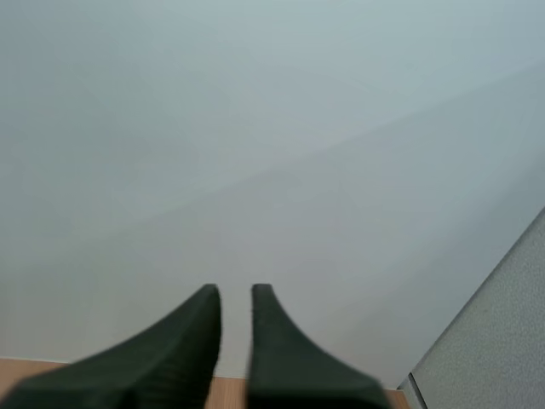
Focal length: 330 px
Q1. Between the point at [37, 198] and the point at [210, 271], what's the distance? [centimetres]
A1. 20 cm

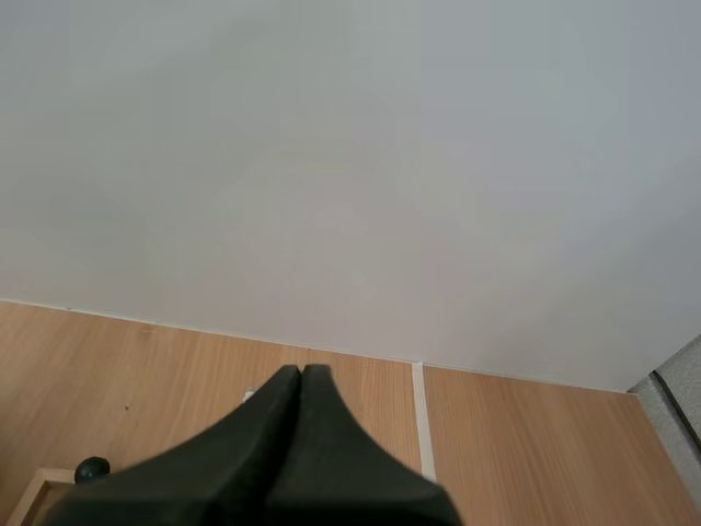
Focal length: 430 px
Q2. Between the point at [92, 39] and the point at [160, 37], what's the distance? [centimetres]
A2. 4 cm

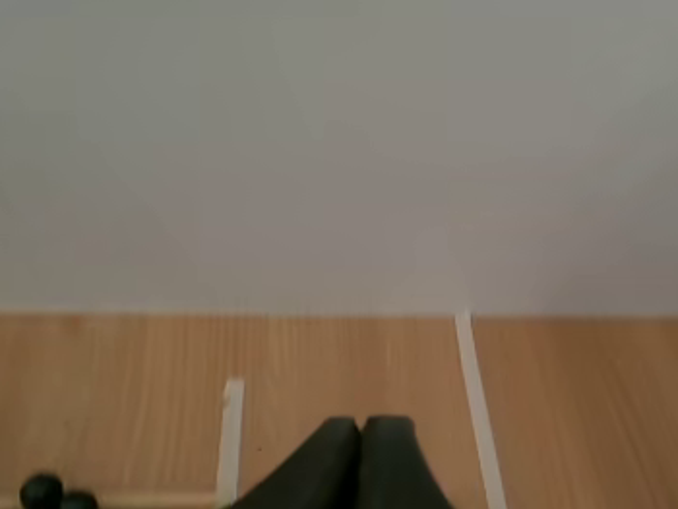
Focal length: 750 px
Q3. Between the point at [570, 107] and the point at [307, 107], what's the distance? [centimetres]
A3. 16 cm

